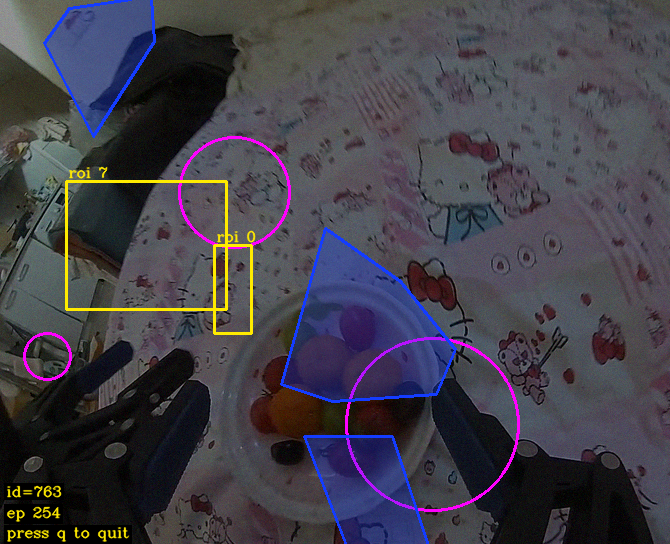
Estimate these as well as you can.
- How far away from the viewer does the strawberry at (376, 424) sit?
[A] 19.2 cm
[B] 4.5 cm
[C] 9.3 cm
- [A]
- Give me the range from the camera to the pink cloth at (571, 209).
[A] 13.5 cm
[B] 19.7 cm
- [B]
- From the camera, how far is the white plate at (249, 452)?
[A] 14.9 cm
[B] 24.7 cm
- [B]
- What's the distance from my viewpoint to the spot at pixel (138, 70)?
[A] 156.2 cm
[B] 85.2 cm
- [B]
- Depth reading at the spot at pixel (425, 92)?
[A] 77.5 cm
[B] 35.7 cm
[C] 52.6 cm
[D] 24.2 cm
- [B]
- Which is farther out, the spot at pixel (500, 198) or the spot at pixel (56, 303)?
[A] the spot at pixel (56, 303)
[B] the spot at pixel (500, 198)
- [A]
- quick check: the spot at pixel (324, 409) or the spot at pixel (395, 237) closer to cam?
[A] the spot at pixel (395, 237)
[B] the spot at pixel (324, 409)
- [B]
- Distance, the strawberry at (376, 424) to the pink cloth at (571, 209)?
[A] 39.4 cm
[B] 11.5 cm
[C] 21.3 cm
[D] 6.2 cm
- [C]
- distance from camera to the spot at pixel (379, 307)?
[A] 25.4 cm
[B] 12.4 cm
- [A]
